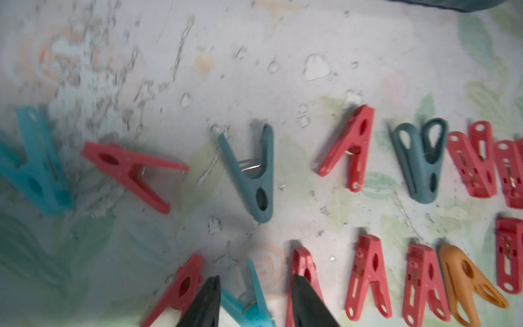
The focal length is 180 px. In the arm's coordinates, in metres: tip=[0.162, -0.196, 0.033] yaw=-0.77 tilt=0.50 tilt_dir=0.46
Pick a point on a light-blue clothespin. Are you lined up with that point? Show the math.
Light-blue clothespin: at (260, 314)
Spot straight below the gripper: (249, 253)
Offset right in the picture ≈ 0.007 m
Offset up in the picture ≈ -0.035 m
Picture right, in the arm's axes = (cos(yaw), sin(yaw)) = (cos(-0.77), sin(-0.77)) = (0.718, -0.696)
Picture up, in the arm's axes = (-sin(yaw), cos(yaw)) = (0.696, 0.718)
Move = offset right · picture right + offset up · picture up = 0.007 · (0.718, -0.696) + (-0.035) · (0.696, 0.718) = (-0.019, -0.030) m
Goal = tip + move = (0.162, -0.196) + (-0.019, -0.030) = (0.143, -0.226) m
Length of the move = √((-0.019)² + (-0.030)²) = 0.036 m
Lined up (within 0.02 m)? 0.036 ≥ 0.02, so no
